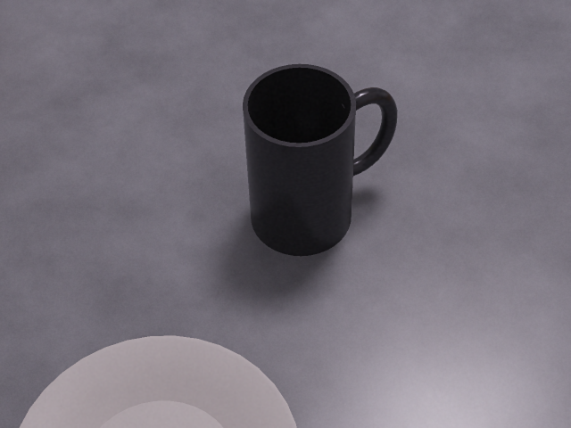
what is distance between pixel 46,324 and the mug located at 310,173 18.8 centimeters.
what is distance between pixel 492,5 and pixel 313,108 23.0 centimeters.
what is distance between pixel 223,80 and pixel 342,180 17.6 centimeters.
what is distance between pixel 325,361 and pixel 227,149 17.9 centimeters.
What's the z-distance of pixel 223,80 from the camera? 80.7 centimeters.
